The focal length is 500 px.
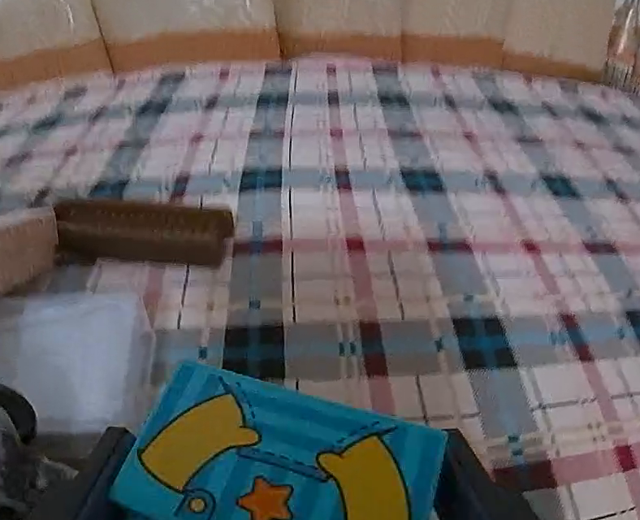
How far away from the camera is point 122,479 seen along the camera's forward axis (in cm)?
8.7

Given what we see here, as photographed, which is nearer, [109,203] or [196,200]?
[109,203]

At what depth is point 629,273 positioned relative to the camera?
20.6cm

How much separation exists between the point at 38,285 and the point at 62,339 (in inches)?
2.51

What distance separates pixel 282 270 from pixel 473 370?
84 mm

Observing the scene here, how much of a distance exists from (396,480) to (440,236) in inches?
5.74

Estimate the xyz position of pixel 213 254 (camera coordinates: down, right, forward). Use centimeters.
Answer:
(-0.2, -4.2, 19.7)

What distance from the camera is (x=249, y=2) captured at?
0.36 m

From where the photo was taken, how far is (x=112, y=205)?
209 mm

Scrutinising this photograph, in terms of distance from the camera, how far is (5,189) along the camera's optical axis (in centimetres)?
25.4

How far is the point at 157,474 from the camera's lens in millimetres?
89

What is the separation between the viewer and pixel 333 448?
9.5 centimetres

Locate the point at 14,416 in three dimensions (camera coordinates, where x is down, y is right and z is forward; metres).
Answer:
(0.038, -0.075, 0.102)

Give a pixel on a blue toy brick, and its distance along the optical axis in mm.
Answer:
(283,475), 91 mm

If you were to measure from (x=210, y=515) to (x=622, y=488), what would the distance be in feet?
0.43

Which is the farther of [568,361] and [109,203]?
[109,203]

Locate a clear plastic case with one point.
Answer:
(79, 361)

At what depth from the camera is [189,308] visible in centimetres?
18.4

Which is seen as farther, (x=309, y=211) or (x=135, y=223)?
(x=309, y=211)
